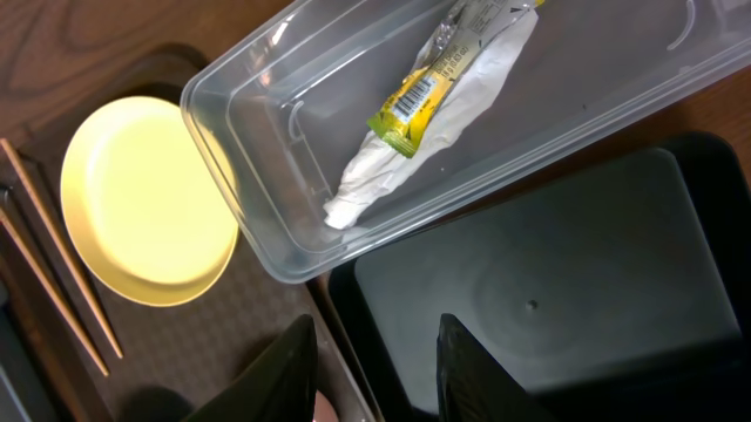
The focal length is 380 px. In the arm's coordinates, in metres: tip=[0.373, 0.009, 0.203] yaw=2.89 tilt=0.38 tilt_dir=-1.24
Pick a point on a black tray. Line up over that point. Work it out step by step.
Black tray: at (590, 274)
Where the gripper would land: (431, 223)
Offset right in the image ≈ 0.118 m
Offset up in the image ≈ -0.035 m
Image right, in the arm's axes = (cos(yaw), sin(yaw)) = (cos(2.89), sin(2.89)) = (-0.969, 0.249)
Image up, in the arm's axes = (-sin(yaw), cos(yaw)) = (-0.249, -0.969)
Move = offset right * image right + offset up * image up = 0.118 * (-0.969, 0.249) + (-0.035) * (-0.249, -0.969) = (-0.106, 0.063) m
Goal = tip + move = (0.373, 0.009) + (-0.106, 0.063) = (0.267, 0.072) m
Length of the move = sqrt((-0.106)^2 + 0.063^2) = 0.123 m
Lined up before the move (within 0.02 m)? 0.123 >= 0.02, so no
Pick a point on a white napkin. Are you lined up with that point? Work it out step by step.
White napkin: at (379, 169)
Where the gripper would land: (431, 223)
Offset right in the image ≈ -0.037 m
Offset up in the image ≈ 0.042 m
Image right, in the arm's axes = (cos(yaw), sin(yaw)) = (cos(2.89), sin(2.89)) = (-0.969, 0.249)
Image up, in the arm's axes = (-sin(yaw), cos(yaw)) = (-0.249, -0.969)
Move = offset right * image right + offset up * image up = -0.037 * (-0.969, 0.249) + 0.042 * (-0.249, -0.969) = (0.025, -0.050) m
Goal = tip + move = (0.373, 0.009) + (0.025, -0.050) = (0.398, -0.041) m
Length of the move = sqrt(0.025^2 + (-0.050)^2) = 0.056 m
Lined up (within 0.02 m)? 0.056 >= 0.02, so no
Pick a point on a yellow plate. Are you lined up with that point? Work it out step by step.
Yellow plate: at (149, 220)
Where the gripper would land: (431, 223)
Offset right in the image ≈ -0.260 m
Offset up in the image ≈ -0.006 m
Image right, in the arm's axes = (cos(yaw), sin(yaw)) = (cos(2.89), sin(2.89)) = (-0.969, 0.249)
Image up, in the arm's axes = (-sin(yaw), cos(yaw)) = (-0.249, -0.969)
Move = offset right * image right + offset up * image up = -0.260 * (-0.969, 0.249) + (-0.006) * (-0.249, -0.969) = (0.253, -0.059) m
Goal = tip + move = (0.373, 0.009) + (0.253, -0.059) = (0.626, -0.050) m
Length of the move = sqrt(0.253^2 + (-0.059)^2) = 0.260 m
Lined up (within 0.02 m)? 0.260 >= 0.02, so no
